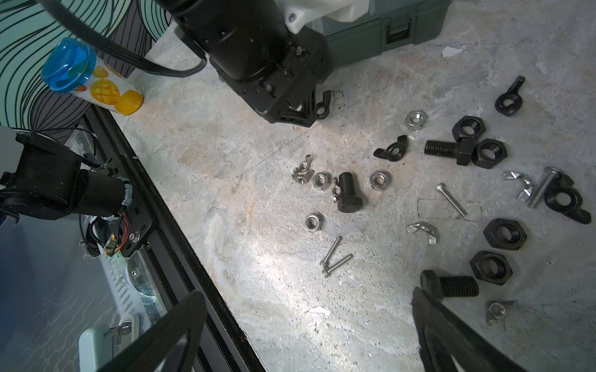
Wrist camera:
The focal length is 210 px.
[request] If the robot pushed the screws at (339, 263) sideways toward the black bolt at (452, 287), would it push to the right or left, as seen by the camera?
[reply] right
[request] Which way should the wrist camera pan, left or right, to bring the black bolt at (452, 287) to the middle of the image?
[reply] right
